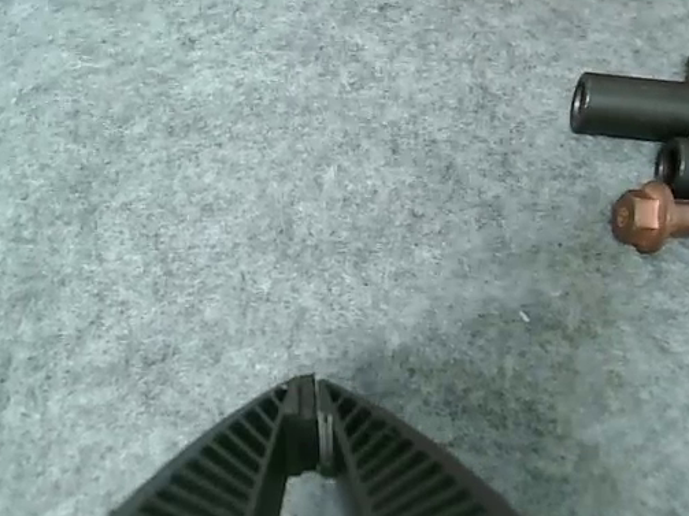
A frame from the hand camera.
Guess how far point [502, 408] is from the lens. No need to be exact.
around 0.17 m

What's the length of the vector from point [502, 408] to point [417, 92]? No need to be exact.
around 0.11 m

Let me check the distance from point [251, 515] to point [330, 279]. No need to be exact.
around 0.10 m

What's the distance from my viewpoint to point [330, 279]? No need to be exact.
around 0.18 m

Based on this photo, what's the distance between point [560, 340] and point [65, 444]? No need to be exact.
around 0.14 m

